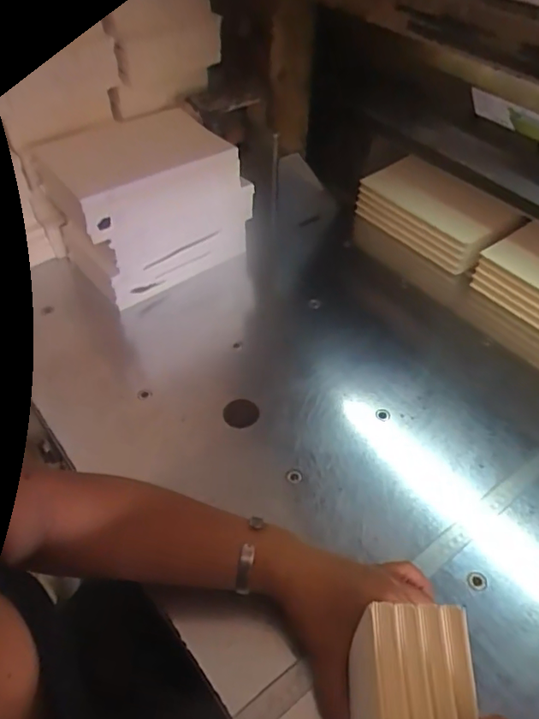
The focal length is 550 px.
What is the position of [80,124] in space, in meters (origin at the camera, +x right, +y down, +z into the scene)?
(-0.249, -0.310, 0.727)

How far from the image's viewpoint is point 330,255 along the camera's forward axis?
3.061 feet

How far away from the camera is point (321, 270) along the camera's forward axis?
95.9cm

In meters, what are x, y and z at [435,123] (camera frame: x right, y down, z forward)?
(0.222, -0.314, 0.736)

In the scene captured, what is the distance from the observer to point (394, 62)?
26.15 inches

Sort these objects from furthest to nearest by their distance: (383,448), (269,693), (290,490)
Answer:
1. (383,448)
2. (290,490)
3. (269,693)

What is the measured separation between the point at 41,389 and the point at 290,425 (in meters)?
0.291

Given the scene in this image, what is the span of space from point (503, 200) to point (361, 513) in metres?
0.459

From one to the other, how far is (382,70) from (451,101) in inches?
3.91

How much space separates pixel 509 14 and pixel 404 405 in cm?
38.5

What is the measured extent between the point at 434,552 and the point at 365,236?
1.740 feet

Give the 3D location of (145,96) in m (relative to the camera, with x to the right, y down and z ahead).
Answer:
(-0.164, -0.350, 0.734)

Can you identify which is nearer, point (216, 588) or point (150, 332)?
point (216, 588)

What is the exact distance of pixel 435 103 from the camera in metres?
0.696

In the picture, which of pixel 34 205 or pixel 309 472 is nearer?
pixel 309 472

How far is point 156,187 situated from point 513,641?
1.910 ft

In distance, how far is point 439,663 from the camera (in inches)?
12.76

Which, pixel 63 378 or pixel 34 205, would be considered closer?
pixel 63 378

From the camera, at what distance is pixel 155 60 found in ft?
2.358

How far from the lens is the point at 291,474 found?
57.9 cm

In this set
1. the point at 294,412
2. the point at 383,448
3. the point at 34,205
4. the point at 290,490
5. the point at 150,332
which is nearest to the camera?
the point at 290,490

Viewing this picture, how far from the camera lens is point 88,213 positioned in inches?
23.87

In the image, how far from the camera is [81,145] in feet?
2.372
